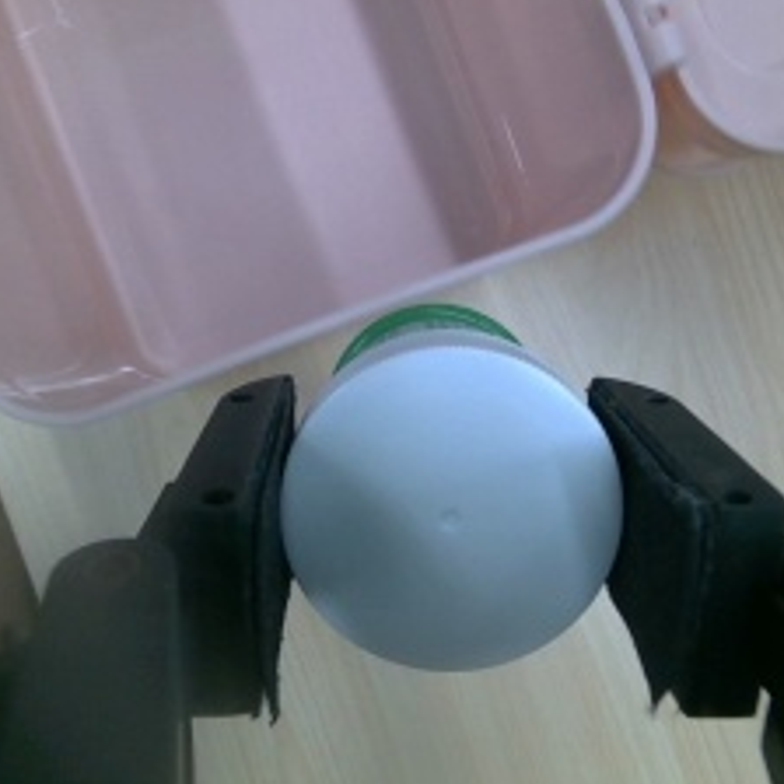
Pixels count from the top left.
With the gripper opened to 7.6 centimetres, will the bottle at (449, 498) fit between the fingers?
yes
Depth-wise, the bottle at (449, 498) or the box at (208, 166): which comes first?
the bottle
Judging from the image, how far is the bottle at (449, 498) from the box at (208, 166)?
23.0 centimetres
